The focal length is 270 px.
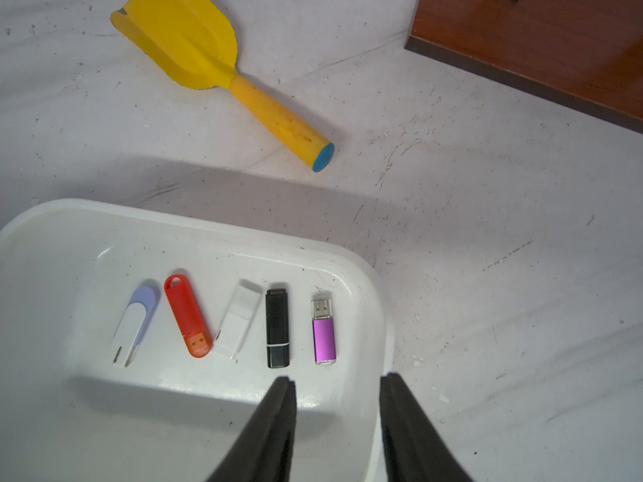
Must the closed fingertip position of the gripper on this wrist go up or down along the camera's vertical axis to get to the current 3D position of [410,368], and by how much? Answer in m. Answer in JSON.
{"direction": "down", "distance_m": 0.053}

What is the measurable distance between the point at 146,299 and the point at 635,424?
43.3cm

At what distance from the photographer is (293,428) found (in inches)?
3.96

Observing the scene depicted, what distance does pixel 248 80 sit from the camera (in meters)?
0.24

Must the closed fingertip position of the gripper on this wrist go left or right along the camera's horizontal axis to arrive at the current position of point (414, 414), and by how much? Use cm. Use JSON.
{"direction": "right", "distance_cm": 1.9}

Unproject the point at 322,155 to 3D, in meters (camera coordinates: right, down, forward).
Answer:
(0.001, -0.062, 0.208)

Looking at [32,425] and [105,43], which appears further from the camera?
[105,43]

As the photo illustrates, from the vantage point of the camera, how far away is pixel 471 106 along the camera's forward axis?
0.24 meters

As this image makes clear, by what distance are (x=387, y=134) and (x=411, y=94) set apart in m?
0.04

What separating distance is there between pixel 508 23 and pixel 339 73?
0.16 meters

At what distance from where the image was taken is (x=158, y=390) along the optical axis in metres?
0.22

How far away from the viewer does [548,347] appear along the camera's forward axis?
0.756 feet

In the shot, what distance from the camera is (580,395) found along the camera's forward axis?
0.23 metres

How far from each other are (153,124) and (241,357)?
200 millimetres

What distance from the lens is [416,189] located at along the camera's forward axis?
23.9 centimetres

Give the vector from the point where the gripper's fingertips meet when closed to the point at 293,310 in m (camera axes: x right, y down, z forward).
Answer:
(-0.029, 0.005, 0.133)

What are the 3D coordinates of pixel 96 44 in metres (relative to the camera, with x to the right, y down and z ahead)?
(-0.196, -0.161, 0.245)

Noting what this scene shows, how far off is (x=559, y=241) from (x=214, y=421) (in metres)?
0.33

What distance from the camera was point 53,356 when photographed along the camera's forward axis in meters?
0.22

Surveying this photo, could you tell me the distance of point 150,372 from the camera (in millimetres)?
225

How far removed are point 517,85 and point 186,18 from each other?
0.30 metres

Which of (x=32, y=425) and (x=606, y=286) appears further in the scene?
(x=606, y=286)

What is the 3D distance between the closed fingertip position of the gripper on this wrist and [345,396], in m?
0.15

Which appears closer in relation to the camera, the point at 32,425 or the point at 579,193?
the point at 32,425

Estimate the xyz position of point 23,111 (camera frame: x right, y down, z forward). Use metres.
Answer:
(-0.251, -0.102, 0.241)
